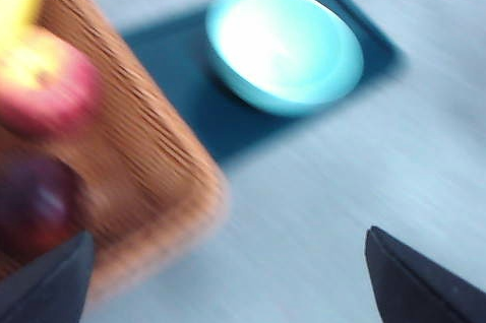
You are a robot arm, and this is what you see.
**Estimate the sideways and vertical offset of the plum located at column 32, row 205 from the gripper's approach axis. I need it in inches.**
left: 4.4, down: 2.3

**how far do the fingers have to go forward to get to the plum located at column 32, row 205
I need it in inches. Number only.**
4.9

